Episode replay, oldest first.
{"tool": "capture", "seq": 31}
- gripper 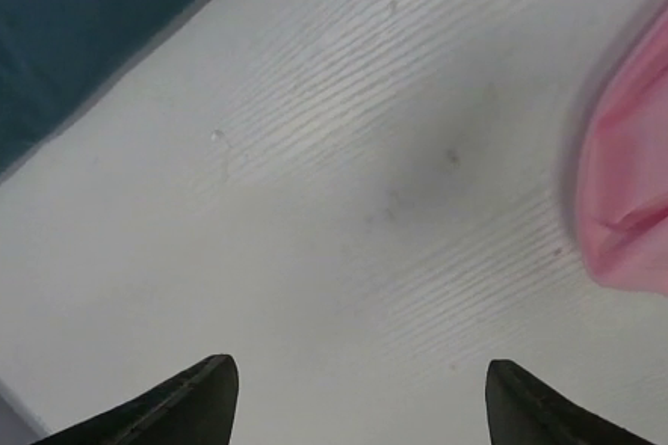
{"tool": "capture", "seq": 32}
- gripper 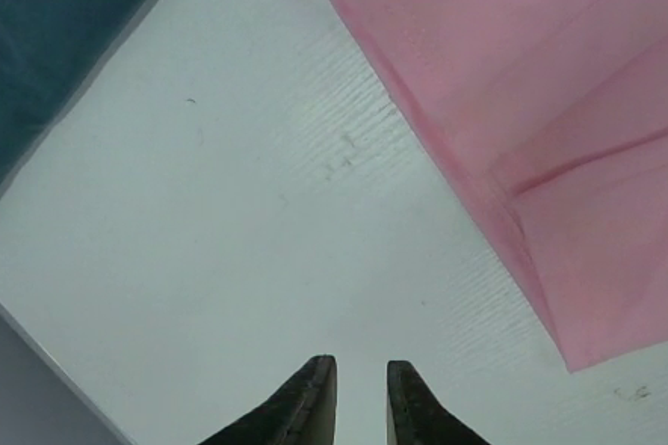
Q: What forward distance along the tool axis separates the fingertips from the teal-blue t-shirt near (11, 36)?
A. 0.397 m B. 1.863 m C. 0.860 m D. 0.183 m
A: D
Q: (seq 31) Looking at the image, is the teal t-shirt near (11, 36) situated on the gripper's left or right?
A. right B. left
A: B
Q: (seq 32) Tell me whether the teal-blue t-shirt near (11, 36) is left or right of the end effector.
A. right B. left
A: B
